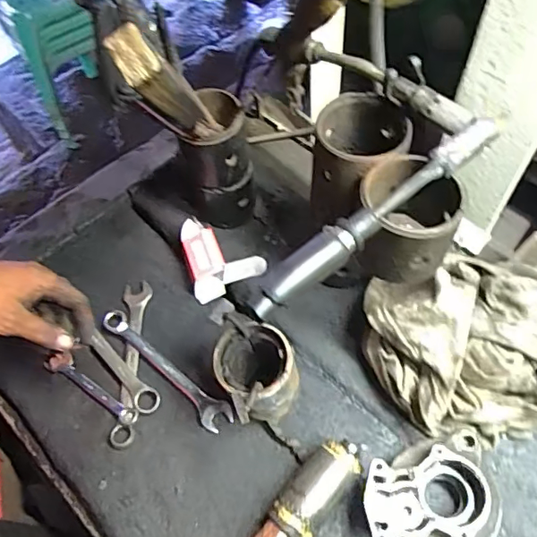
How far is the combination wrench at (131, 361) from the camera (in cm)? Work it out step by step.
Edge pixels: (142, 282), (121, 448)
Actual size across the view ≈ 19.8 cm
Size in the image = √((142 - 121)² + (448 - 282)²) = 167 px
Focal length ≈ 520 px
Depth = focal length × actual size / size in the image = 520 × 19.8 / 167 = 61.7 cm
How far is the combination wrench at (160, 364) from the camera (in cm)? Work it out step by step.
Edge pixels: (116, 310), (230, 423)
Actual size across the view ≈ 18.6 cm
Size in the image = √((230 - 116)² + (423 - 310)²) = 161 px
Depth = focal length × actual size / size in the image = 520 × 18.6 / 161 = 60.1 cm
